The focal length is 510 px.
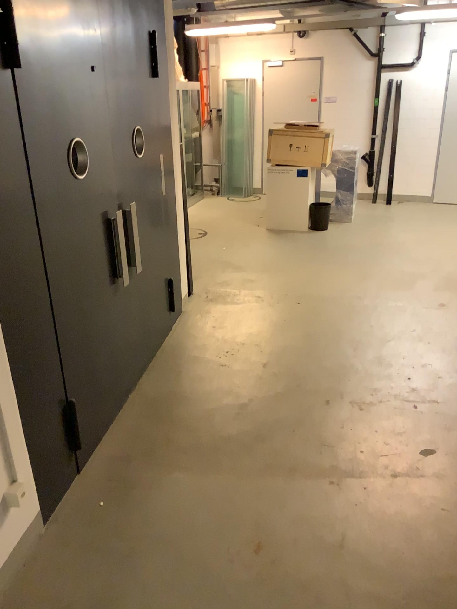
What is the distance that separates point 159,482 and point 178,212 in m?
2.38

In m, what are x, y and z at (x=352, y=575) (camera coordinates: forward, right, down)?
(2.05, 0.50, 1.12)

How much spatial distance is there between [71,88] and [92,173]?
0.44m

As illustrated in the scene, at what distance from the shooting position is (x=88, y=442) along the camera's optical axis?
2729 millimetres

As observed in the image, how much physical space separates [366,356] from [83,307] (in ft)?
7.01

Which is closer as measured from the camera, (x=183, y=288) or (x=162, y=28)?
(x=162, y=28)

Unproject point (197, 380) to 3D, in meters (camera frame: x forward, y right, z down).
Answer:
(3.49, -0.21, 0.57)

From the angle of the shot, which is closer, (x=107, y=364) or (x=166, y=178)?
(x=107, y=364)

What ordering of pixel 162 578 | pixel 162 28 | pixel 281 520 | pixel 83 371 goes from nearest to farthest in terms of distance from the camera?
pixel 162 578 < pixel 281 520 < pixel 83 371 < pixel 162 28

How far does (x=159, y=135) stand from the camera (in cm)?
381

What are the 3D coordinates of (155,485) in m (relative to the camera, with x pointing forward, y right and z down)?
(2.55, -0.37, 0.95)

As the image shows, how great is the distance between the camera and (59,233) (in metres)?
2.34

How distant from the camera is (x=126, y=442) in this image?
113 inches

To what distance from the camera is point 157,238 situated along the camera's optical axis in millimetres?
3887

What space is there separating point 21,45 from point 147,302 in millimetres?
2032

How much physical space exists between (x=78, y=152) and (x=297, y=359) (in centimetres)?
213

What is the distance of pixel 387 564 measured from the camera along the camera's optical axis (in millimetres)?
2094

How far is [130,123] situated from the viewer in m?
3.17

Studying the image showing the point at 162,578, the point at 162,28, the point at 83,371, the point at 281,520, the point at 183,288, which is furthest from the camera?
the point at 183,288

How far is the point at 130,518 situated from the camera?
2.35 meters

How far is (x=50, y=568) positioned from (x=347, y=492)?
139cm

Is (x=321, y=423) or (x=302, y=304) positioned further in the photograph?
(x=302, y=304)

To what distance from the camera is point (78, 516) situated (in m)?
2.37
